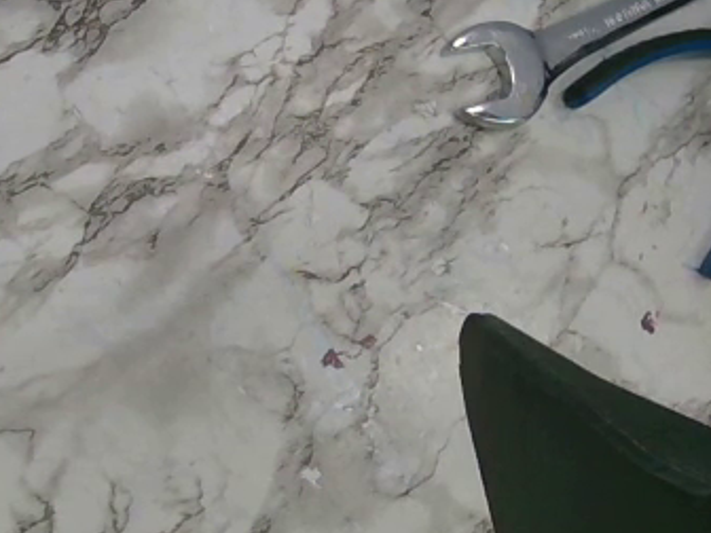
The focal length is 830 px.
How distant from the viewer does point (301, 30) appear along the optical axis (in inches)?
13.51

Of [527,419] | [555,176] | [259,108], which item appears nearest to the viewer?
[527,419]

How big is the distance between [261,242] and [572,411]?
23.6 centimetres

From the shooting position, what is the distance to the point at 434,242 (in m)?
0.36

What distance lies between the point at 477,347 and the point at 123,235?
0.20 metres

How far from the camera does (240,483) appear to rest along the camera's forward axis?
1.042ft

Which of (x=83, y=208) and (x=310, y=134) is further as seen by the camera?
(x=310, y=134)

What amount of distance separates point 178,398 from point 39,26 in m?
0.15

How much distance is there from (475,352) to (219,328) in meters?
0.19

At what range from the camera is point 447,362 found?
35.5 centimetres

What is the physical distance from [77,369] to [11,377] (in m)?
0.02

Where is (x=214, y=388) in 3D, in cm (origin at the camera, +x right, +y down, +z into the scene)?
(-5.4, 4.7, 31.7)

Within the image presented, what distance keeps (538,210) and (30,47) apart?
8.87 inches

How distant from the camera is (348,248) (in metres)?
0.34

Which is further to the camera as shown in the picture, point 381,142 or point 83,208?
point 381,142

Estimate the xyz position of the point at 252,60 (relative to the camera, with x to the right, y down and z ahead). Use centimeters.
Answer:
(-4.2, -8.4, 33.4)

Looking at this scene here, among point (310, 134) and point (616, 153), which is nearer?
point (310, 134)

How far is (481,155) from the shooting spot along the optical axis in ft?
1.21

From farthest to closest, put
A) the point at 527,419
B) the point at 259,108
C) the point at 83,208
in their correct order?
the point at 259,108
the point at 83,208
the point at 527,419

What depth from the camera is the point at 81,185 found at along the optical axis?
0.30 metres

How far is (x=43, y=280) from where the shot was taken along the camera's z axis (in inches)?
11.66

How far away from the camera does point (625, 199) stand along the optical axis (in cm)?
39.5

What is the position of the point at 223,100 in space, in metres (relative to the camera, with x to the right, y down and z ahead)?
(-0.053, -0.067, 0.328)
